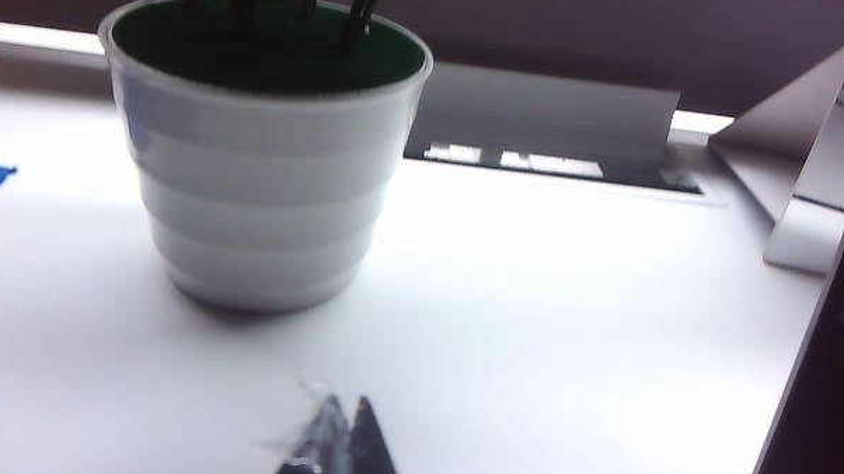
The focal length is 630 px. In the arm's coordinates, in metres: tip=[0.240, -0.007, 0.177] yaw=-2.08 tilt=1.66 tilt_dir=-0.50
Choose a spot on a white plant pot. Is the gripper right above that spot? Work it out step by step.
White plant pot: pixel (262, 178)
Spot straight below the gripper: below the picture
Gap right in the picture ≈ -0.051 m
Gap up in the picture ≈ 0.188 m
Picture right, in the arm's axes = (cos(yaw), sin(yaw)) = (cos(-2.08), sin(-2.08)) = (-0.487, -0.873)
Picture up, in the arm's axes = (-sin(yaw), cos(yaw)) = (0.873, -0.487)
Move = gap right × picture right + gap up × picture up = -0.051 × (-0.487, -0.873) + 0.188 × (0.873, -0.487) = (0.189, -0.047) m
Goal = tip + move = (0.240, -0.007) + (0.189, -0.047) = (0.429, -0.054) m
Length of the move = √(0.189² + (-0.047)²) = 0.195 m
Lined up (within 0.02 m)? 0.195 ≥ 0.02, so no
